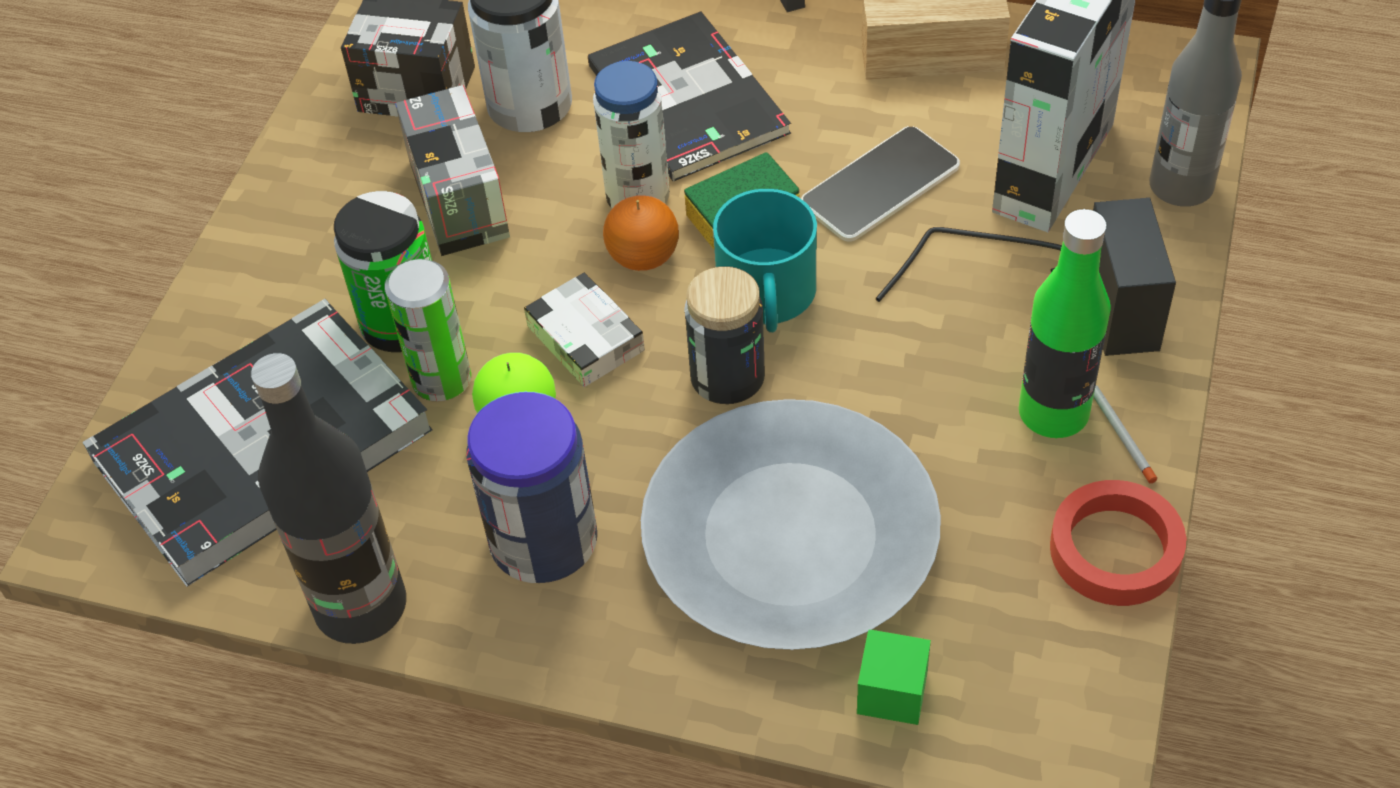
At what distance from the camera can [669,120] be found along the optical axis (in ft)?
5.89

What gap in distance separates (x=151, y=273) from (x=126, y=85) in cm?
45.6

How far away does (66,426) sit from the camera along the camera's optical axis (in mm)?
2763

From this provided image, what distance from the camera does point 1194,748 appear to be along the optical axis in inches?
92.76

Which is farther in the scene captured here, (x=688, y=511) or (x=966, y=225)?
(x=966, y=225)

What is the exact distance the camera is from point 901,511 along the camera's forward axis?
1.51 metres

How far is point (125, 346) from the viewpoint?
2.85m

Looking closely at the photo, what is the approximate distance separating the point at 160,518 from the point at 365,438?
17.7cm

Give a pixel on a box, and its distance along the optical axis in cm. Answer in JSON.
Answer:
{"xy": [453, 170], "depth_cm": 167.6}

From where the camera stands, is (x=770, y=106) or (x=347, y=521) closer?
(x=347, y=521)

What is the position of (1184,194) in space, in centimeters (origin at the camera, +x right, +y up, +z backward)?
(44.4, 18.3, -170.0)

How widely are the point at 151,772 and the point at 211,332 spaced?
95.1 centimetres

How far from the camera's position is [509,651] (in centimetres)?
146.0

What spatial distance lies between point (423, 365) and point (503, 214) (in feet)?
0.66

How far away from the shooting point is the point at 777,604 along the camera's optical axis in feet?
4.82

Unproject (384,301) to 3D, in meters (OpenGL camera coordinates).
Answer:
(-0.270, 0.079, -1.589)

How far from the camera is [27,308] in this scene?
2.91m

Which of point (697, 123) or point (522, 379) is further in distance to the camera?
point (697, 123)
